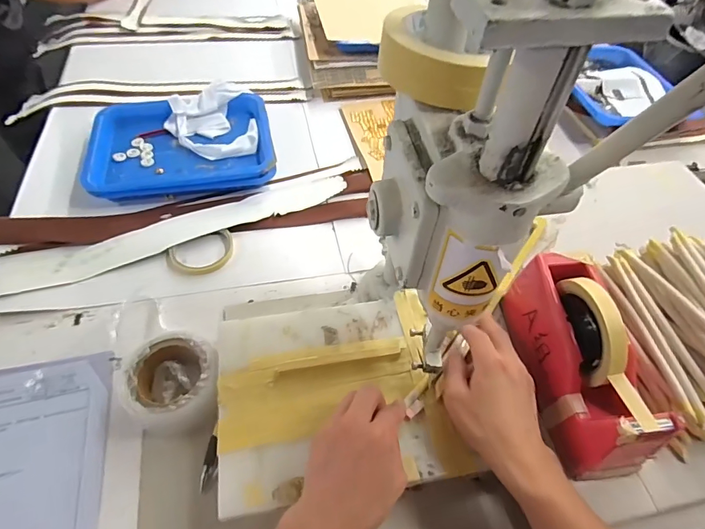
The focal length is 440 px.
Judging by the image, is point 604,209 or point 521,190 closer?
point 521,190

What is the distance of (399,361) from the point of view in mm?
474

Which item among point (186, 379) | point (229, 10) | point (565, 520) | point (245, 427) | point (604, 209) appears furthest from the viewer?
point (229, 10)

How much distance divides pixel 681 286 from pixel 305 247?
45.8cm

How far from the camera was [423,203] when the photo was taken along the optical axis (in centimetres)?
27.4

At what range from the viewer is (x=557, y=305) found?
1.398 feet

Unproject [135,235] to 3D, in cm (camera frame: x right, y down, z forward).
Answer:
(-30.6, -4.1, 62.4)

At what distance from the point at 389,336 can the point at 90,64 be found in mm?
839

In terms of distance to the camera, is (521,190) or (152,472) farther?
(152,472)

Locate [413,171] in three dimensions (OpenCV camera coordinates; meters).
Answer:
(0.041, -0.062, 0.294)

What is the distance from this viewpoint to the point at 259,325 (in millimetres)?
492

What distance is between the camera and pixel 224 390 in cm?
44.6

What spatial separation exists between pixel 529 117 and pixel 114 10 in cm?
114.5

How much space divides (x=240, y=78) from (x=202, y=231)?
39.8 centimetres

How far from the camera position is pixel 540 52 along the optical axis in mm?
198

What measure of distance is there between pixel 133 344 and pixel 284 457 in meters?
0.252

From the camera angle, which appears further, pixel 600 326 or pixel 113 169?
pixel 113 169

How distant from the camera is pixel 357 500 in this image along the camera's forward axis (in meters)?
0.332

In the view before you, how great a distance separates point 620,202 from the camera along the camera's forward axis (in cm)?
67.1

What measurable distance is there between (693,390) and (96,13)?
1278 millimetres

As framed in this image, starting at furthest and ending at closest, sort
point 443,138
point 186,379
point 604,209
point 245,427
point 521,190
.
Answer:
point 604,209 > point 186,379 > point 245,427 > point 443,138 > point 521,190

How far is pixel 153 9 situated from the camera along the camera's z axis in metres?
1.004

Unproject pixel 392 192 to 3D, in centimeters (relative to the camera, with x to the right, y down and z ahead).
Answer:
(2.9, -5.2, 31.8)
